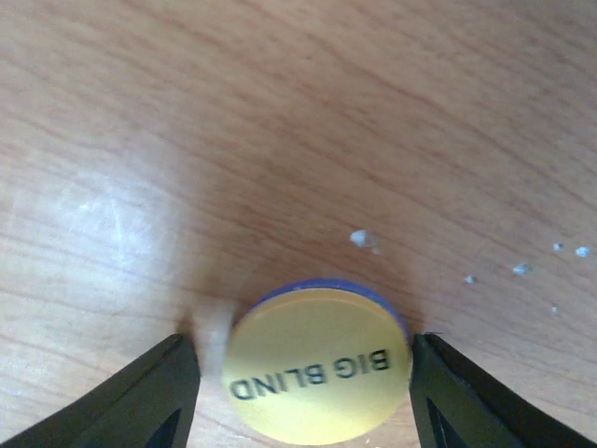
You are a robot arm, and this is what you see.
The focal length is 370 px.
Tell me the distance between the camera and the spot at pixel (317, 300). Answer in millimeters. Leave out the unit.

82

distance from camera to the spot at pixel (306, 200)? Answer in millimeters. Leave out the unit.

82

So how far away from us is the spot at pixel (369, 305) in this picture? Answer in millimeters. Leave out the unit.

84

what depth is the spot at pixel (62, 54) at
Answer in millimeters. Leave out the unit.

71

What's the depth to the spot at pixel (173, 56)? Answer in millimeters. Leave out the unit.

71

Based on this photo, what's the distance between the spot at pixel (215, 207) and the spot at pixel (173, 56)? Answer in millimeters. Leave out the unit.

32

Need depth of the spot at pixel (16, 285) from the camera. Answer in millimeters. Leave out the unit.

88

